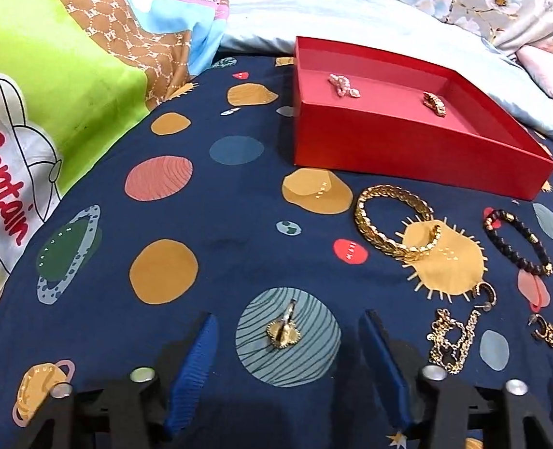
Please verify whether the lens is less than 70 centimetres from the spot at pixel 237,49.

Yes.

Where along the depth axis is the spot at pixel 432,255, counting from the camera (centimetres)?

Approximately 16.2 centimetres.

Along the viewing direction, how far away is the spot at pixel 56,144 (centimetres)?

Approximately 16.5 centimetres.

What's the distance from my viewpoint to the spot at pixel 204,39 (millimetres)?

Approximately 358 millimetres.

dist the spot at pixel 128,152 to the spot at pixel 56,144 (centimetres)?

Approximately 6.3 centimetres.

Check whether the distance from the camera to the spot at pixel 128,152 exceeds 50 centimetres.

No.

